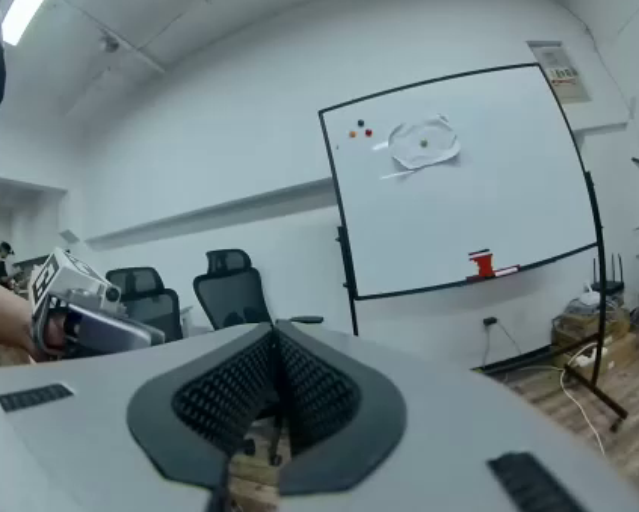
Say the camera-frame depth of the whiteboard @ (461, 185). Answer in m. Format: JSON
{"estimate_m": 0.87}
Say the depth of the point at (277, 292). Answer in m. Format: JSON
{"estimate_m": 1.60}
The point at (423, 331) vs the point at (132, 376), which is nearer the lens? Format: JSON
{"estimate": "point at (132, 376)"}
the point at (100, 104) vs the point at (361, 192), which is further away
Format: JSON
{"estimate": "point at (100, 104)"}
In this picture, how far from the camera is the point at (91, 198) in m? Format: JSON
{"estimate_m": 1.73}
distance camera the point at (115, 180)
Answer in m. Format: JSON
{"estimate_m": 1.63}
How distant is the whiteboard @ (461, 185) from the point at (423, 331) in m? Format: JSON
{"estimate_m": 1.01}
